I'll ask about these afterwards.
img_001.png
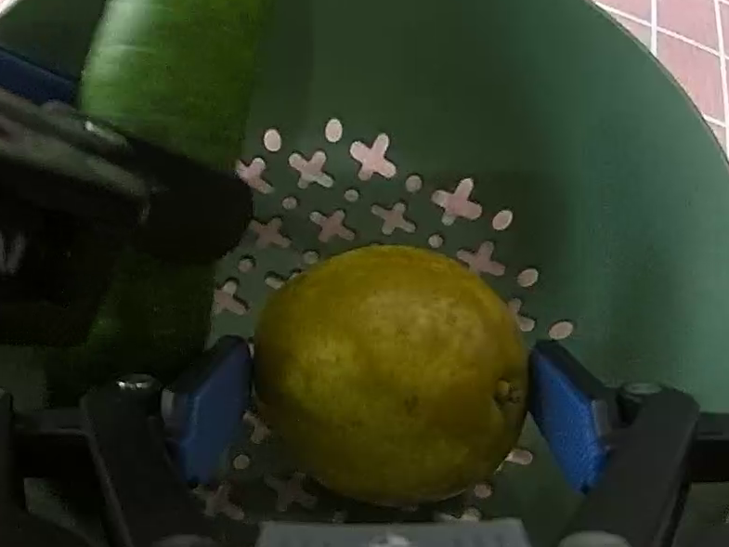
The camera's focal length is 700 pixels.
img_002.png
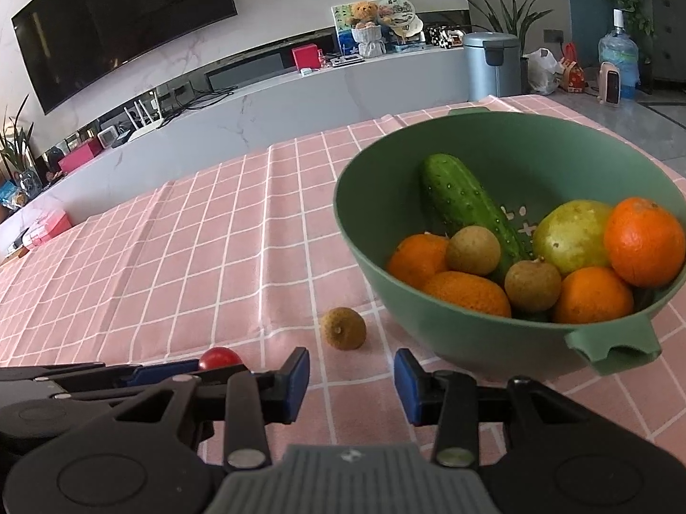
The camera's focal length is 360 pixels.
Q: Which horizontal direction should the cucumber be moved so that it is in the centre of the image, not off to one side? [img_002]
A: Left.
